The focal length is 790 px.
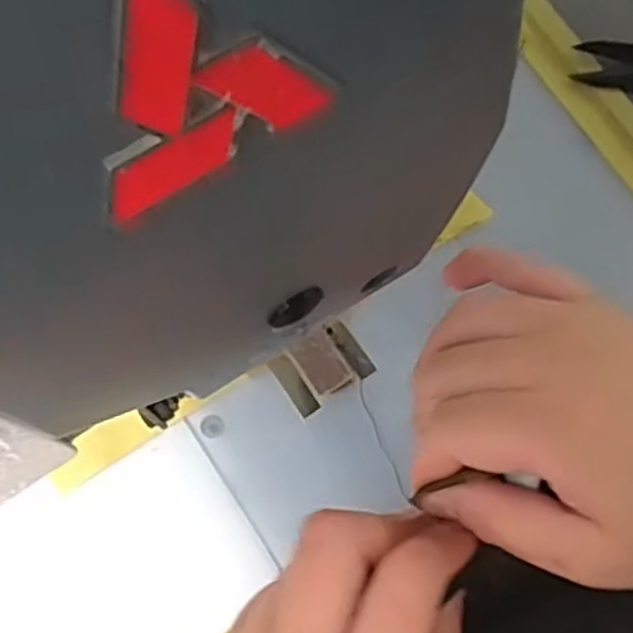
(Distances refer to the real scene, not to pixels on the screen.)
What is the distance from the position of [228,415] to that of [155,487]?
3.9 cm

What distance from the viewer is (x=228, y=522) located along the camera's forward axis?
0.988ft

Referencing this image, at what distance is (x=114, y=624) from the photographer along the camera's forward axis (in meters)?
0.297

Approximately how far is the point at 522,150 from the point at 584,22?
0.216 feet

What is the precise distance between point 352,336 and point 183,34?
0.226 metres

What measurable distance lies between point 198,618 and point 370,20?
239 millimetres

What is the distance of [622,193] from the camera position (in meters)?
0.325

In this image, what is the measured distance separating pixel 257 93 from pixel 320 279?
6.8cm

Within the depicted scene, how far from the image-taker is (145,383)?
0.562 ft

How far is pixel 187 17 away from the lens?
0.099 m

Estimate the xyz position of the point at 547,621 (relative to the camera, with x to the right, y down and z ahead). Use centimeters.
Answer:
(8.2, 10.9, 26.4)

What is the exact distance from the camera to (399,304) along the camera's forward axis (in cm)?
32.1

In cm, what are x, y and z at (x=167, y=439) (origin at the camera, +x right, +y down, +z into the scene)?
(-5.7, 4.9, 31.5)

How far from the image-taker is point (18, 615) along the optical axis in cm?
30.0

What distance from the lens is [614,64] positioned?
342mm

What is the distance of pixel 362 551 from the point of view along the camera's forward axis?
21.0cm

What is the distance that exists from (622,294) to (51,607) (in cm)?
25.5

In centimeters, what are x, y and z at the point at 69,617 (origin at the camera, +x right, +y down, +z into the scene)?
(-9.0, 11.2, 29.9)
